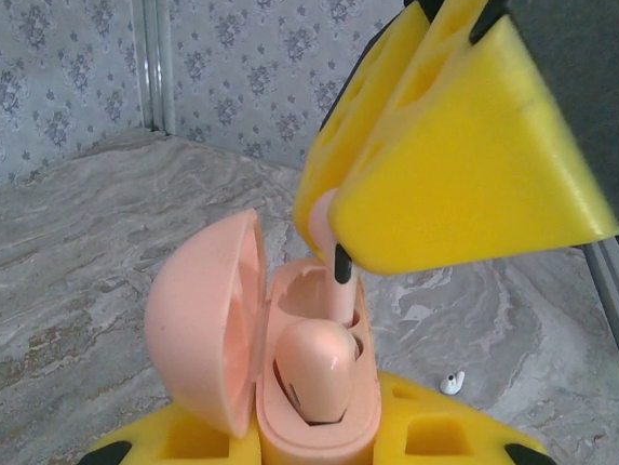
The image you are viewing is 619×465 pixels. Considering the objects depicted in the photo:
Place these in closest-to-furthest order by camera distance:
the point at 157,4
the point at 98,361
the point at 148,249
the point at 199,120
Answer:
the point at 98,361 → the point at 148,249 → the point at 157,4 → the point at 199,120

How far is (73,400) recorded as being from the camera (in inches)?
11.82

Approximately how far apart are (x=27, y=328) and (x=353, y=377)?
14.78 inches

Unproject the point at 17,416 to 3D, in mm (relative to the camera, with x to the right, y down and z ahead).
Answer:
(-202, 128, 285)

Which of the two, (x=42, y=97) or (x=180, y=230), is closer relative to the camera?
(x=180, y=230)

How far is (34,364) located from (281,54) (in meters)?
0.510

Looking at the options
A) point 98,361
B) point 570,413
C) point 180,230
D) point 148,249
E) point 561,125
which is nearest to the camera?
point 561,125

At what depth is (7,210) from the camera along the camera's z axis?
18.26 inches

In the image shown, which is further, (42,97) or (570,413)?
(42,97)

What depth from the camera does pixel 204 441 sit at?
0.214 feet

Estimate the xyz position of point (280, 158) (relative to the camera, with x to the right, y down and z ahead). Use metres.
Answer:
(-0.049, -0.125, 0.718)

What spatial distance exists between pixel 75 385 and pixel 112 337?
49 millimetres

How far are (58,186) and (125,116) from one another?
213 millimetres

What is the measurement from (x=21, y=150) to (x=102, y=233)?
0.590 ft

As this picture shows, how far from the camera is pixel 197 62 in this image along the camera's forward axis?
682 millimetres

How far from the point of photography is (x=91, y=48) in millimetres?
585

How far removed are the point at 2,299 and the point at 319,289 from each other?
0.397 m

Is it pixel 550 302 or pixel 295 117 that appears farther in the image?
pixel 295 117

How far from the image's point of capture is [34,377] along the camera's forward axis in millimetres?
310

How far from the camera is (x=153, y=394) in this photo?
314 mm

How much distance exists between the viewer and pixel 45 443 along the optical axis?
0.273 meters

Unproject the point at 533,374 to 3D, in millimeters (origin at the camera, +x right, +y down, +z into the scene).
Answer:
(204, 130, 385)

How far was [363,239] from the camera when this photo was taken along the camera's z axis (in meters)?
0.060
